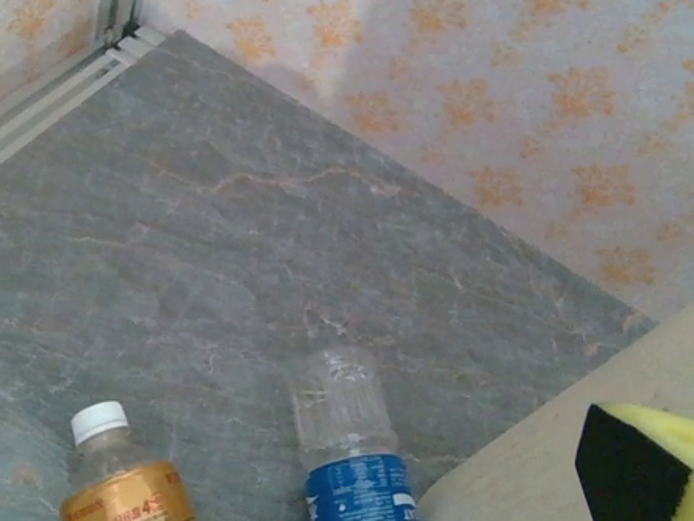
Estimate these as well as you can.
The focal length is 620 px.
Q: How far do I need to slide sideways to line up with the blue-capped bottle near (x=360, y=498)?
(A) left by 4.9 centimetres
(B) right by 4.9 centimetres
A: (B) right by 4.9 centimetres
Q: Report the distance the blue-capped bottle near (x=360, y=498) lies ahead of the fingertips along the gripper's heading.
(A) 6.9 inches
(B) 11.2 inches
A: (A) 6.9 inches
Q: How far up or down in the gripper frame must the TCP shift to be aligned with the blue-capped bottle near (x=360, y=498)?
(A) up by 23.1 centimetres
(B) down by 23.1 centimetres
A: (B) down by 23.1 centimetres
